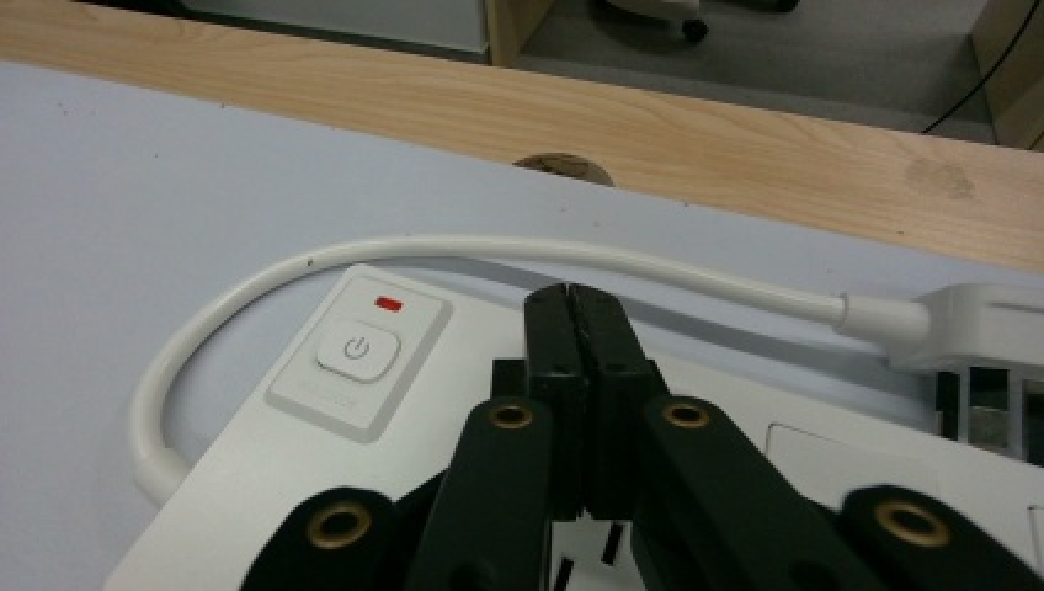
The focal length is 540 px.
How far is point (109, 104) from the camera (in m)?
0.242
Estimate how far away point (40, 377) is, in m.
0.152
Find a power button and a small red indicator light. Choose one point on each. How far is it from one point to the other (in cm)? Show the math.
Power button: at (358, 350), depth ≈ 12.0 cm
Small red indicator light: at (385, 301), depth ≈ 12.9 cm
Offset in the image plane ≈ 1.2 cm
Depth offset = 12.9 - 12.0 = 0.9 cm
Distance = √(offset in the image plane² + depth offset²) = √(1.2² + 0.9²) = 1.5 cm
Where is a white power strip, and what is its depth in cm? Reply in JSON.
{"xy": [350, 417], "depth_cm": 11.1}
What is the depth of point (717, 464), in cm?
6.1
